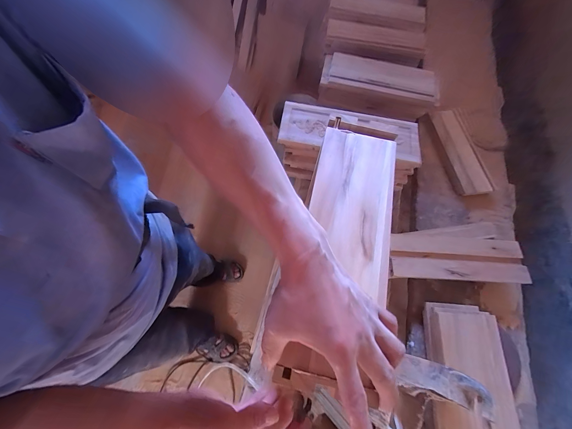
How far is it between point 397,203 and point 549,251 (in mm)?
493

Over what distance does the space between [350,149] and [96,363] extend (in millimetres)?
530

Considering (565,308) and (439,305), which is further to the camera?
(565,308)

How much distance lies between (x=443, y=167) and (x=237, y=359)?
47.35 inches

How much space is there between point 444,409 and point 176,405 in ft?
1.85

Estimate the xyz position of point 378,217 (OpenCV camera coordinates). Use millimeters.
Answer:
(124, 4, 333)

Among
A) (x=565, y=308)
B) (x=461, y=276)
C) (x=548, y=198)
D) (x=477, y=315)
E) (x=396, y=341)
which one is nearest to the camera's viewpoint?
(x=396, y=341)

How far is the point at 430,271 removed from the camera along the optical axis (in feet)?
2.06

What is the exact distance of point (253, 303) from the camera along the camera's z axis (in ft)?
4.22

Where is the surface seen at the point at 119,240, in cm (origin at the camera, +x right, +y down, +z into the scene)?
(-18.8, 2.9, 27.9)

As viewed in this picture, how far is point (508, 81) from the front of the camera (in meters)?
1.11

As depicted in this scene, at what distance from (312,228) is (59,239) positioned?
0.23m

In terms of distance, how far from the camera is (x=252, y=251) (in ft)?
4.68

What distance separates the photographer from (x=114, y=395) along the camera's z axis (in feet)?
0.99

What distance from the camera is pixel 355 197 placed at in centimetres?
34.7

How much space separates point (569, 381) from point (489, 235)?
0.42 metres

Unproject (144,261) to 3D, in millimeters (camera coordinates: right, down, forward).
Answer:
(-193, 63, 336)

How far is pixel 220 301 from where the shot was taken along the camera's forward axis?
1.30 meters

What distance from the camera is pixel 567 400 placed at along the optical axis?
639 millimetres

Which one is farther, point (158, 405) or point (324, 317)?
point (158, 405)

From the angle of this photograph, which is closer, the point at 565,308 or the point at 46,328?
the point at 46,328

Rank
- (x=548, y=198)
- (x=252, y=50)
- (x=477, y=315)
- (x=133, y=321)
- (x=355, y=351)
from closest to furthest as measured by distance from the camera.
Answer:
(x=355, y=351)
(x=133, y=321)
(x=477, y=315)
(x=548, y=198)
(x=252, y=50)

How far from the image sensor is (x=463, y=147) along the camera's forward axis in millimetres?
880
